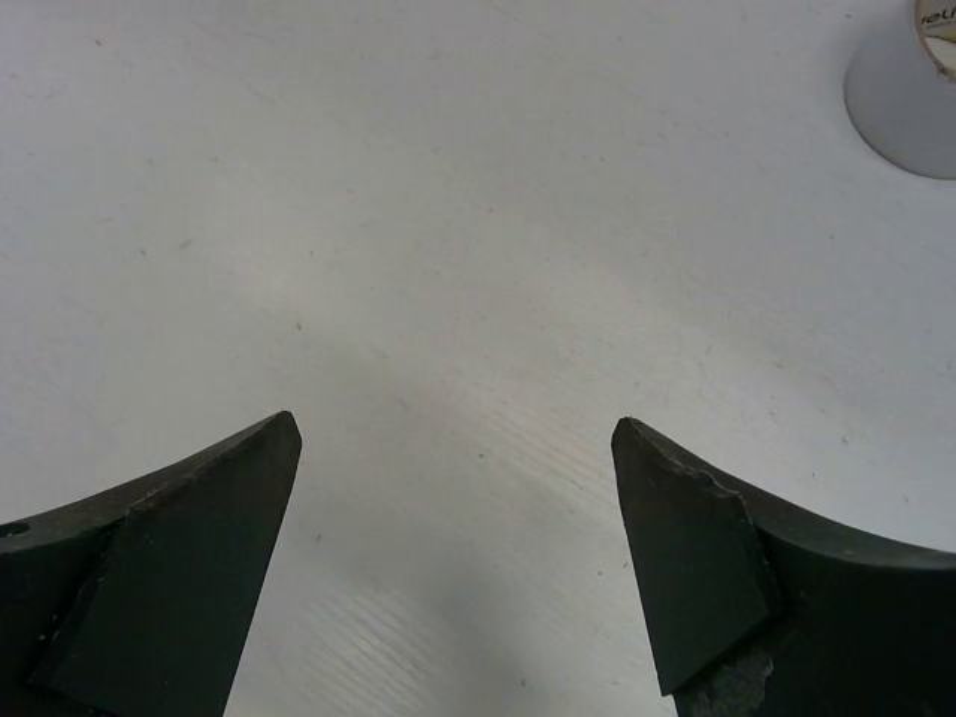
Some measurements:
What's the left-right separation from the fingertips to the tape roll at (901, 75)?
Right: 18.5cm.
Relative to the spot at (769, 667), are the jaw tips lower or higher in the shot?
Higher.
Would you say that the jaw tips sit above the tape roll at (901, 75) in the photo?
No.
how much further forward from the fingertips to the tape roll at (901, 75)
17.2cm.
